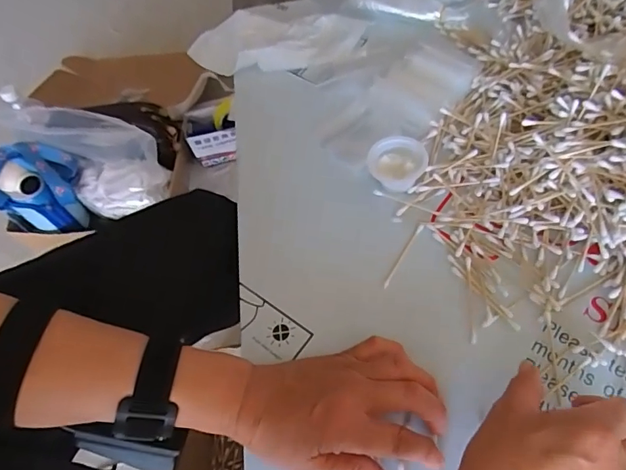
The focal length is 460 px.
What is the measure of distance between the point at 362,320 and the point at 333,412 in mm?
93

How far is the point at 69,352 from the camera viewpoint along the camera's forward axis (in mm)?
299

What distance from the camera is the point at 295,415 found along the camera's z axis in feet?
0.983

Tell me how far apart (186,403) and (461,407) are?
0.192 meters

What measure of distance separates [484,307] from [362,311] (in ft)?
0.323

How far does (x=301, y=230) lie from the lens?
439mm

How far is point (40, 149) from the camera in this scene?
2.937ft

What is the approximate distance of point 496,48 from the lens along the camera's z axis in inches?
18.68

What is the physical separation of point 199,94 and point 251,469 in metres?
0.980

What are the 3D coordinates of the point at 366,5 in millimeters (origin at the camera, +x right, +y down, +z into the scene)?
(66, -272, 550)

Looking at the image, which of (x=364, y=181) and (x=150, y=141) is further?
(x=150, y=141)

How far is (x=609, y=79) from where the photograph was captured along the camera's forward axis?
36.2 cm

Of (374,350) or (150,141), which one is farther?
(150,141)

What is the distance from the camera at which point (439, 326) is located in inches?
14.07

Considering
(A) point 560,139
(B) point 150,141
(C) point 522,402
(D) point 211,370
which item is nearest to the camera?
(C) point 522,402

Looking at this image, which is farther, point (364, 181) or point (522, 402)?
point (364, 181)

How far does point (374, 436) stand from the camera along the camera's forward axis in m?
0.291

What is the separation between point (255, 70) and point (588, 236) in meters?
0.387

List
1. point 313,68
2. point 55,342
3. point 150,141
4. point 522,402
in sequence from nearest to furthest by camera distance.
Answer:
1. point 522,402
2. point 55,342
3. point 313,68
4. point 150,141

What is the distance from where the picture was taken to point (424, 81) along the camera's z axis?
46.7 cm

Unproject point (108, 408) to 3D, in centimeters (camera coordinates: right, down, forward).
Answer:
(-12.6, 10.8, 30.0)

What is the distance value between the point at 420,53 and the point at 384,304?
0.278 m

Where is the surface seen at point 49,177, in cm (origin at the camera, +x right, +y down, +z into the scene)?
(-47.8, -10.4, 90.8)
